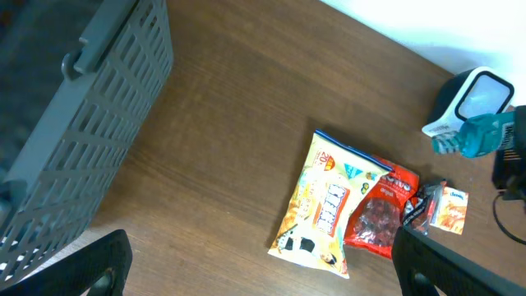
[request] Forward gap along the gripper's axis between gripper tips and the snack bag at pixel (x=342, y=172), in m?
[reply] Roughly 0.302 meters
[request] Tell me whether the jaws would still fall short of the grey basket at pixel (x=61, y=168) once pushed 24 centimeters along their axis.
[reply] No
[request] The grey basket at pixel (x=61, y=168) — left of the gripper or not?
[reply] Yes
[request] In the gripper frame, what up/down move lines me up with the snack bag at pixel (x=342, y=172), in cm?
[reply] Down 15.3 centimeters
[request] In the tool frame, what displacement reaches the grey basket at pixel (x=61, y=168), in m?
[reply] Left 0.179 meters, down 0.047 meters and forward 0.131 meters
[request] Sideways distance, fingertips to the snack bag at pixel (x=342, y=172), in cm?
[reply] Right 12.6 centimeters
